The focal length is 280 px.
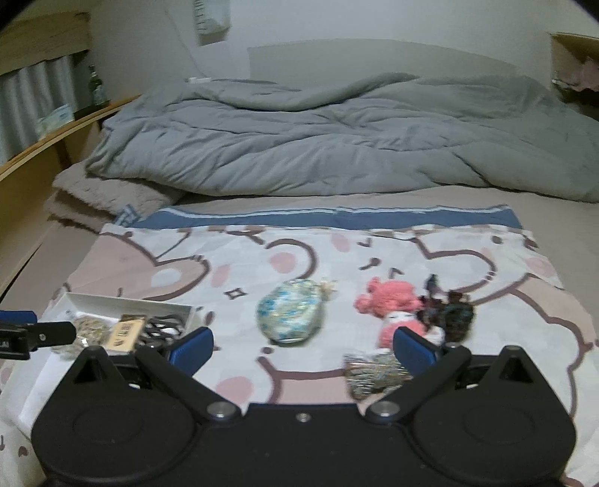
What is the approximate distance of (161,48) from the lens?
2.790 feet

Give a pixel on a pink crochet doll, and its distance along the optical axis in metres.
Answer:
[393, 303], 0.334 metres

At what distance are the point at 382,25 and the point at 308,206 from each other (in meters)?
0.848

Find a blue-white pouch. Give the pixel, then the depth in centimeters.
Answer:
(290,314), 34.4 centimeters

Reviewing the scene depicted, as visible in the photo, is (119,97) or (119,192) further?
(119,97)

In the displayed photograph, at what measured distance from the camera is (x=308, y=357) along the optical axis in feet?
1.064

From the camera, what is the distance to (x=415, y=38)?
0.768 m

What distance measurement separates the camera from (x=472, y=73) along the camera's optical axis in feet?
2.561

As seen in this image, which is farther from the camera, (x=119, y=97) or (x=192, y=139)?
(x=119, y=97)

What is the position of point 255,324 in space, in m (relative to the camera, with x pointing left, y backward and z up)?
(0.067, -0.366, -0.086)

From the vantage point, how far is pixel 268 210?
1.997 feet

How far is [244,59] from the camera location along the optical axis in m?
0.909

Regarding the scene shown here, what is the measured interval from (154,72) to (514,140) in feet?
4.752

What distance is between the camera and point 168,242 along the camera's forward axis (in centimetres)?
52.7

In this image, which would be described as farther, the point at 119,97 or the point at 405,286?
the point at 119,97

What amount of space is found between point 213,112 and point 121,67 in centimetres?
76.2

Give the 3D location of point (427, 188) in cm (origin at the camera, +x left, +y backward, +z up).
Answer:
(-30.1, -62.9, 17.8)

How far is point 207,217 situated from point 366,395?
0.496 metres

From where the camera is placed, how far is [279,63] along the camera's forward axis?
0.907m

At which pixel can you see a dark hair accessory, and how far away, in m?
[450, 312], 0.288 m
